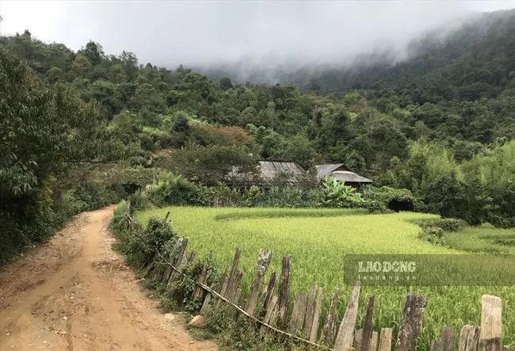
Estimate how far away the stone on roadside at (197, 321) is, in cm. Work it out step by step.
Edges: (188, 323), (205, 323)
Physical span ≈ 26.2 cm
Span in pixels = 205 − 188 = 17 px
Focal length ≈ 400 px
Distance = focal length × physical span ÷ span in pixels = 400 × 26.2 ÷ 17 = 616.5 cm
